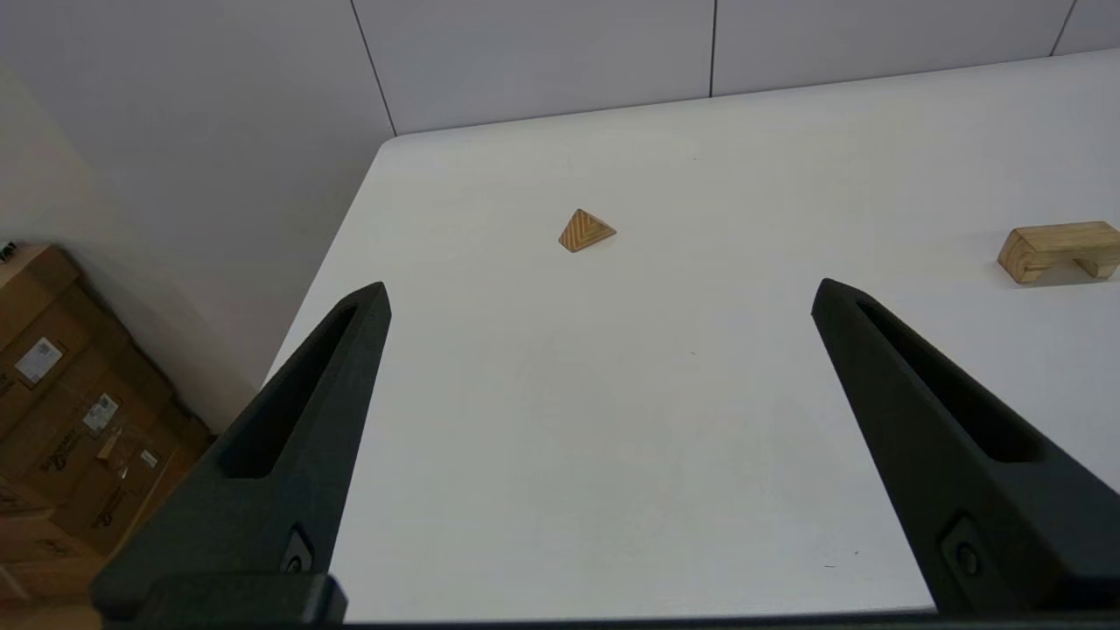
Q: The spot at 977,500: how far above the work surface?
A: 8.5 inches.
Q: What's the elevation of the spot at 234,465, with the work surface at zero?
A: 9.0 inches.
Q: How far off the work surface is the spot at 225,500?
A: 9.2 inches.
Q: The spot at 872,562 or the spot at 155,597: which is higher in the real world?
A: The spot at 155,597.
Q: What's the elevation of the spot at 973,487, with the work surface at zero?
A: 8.5 inches.
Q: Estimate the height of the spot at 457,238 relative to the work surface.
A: 0.0 inches.
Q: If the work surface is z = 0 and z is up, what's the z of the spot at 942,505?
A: 8.2 inches.
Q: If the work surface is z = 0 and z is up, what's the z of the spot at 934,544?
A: 7.9 inches.
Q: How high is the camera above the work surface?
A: 11.4 inches.
